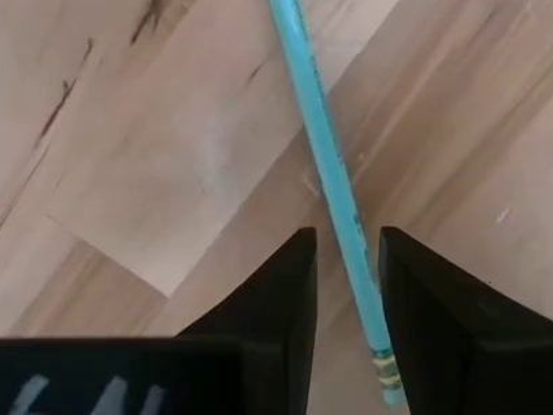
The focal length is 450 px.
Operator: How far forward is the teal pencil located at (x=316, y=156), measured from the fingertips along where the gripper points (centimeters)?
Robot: Estimated 2.5 centimeters.
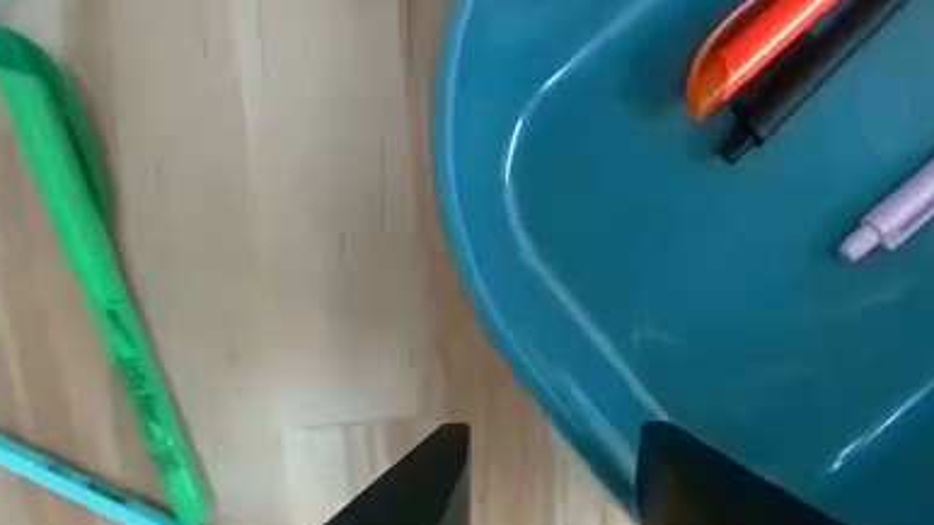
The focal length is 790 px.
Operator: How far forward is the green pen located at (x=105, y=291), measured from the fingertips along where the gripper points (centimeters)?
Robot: Estimated 9.9 centimeters.
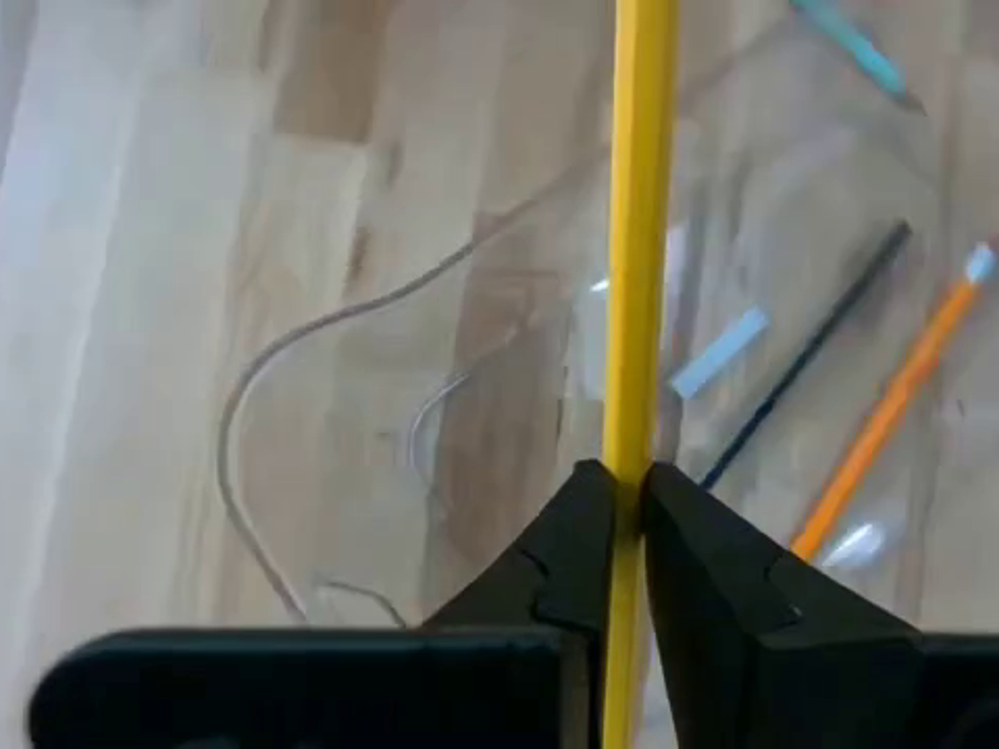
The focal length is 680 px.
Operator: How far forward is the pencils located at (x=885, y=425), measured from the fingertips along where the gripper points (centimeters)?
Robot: Estimated 13.8 centimeters.
